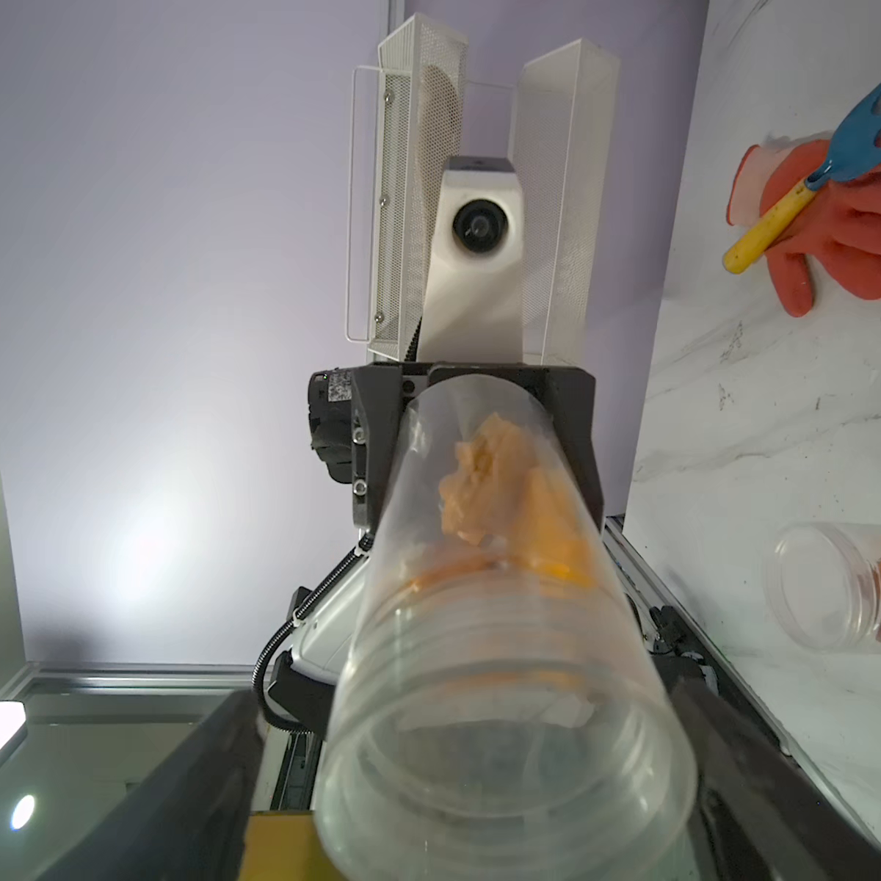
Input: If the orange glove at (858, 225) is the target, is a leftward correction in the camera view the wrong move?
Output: Yes.
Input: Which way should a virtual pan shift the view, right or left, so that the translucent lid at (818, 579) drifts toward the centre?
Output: Right.
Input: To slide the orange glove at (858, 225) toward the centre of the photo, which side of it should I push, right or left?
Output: Right.
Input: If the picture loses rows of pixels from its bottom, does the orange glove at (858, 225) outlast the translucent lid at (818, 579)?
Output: Yes.
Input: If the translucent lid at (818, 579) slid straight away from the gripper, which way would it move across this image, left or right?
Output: Right.
